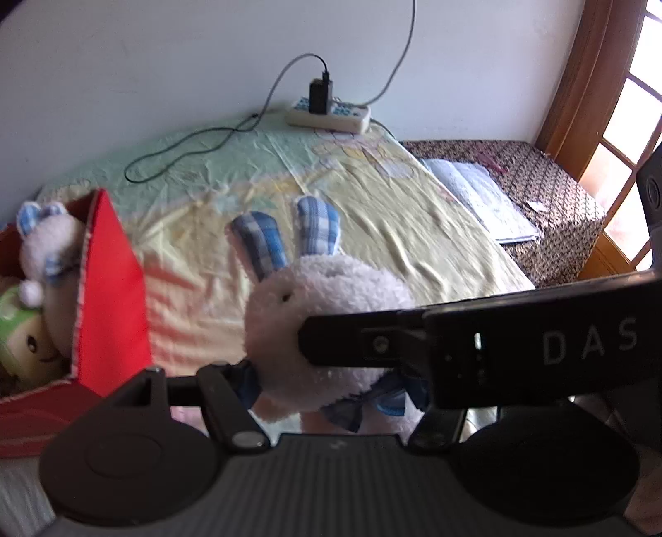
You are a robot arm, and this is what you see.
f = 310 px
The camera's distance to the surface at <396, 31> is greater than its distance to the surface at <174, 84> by 91 mm.
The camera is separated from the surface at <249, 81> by 528 mm.
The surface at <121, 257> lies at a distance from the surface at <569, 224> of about 1012 mm.
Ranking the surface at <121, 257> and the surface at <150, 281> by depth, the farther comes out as the surface at <150, 281>.
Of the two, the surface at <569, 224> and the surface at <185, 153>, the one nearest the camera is the surface at <185, 153>.
